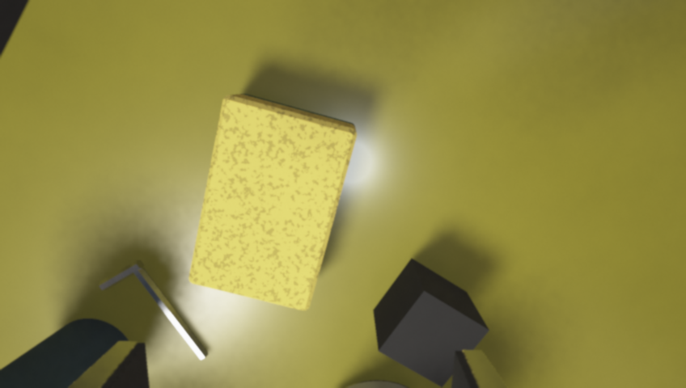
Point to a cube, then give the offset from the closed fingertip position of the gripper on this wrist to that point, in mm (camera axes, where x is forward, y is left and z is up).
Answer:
[426,322], offset (91, -51, -16)

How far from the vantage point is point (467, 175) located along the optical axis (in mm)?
220

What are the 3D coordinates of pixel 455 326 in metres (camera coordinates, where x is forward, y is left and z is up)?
(0.200, -0.053, -0.063)

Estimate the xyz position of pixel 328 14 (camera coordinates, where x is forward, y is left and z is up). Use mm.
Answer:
(200, 7, 85)

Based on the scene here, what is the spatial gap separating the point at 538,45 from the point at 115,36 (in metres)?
0.204

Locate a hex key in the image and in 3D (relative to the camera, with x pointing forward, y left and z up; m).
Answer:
(158, 298), at (0.233, 0.102, -0.058)

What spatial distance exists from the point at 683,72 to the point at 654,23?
29 millimetres

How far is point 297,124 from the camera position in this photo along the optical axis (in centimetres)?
18.3

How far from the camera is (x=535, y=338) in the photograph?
0.244 meters

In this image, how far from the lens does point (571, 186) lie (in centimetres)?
22.1

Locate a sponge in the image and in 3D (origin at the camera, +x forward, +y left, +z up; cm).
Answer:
[270,200], at (19.2, 3.3, -0.3)

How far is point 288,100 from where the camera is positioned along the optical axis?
8.29 inches

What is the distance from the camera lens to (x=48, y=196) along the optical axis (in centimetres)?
22.3

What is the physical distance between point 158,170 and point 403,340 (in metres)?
0.150

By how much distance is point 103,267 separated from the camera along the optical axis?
23.4 cm

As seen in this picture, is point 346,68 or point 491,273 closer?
point 346,68

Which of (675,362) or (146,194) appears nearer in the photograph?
(146,194)

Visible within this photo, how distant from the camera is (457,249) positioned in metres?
0.230

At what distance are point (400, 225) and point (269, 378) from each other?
12.2 cm

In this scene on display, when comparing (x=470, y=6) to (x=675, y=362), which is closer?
(x=470, y=6)
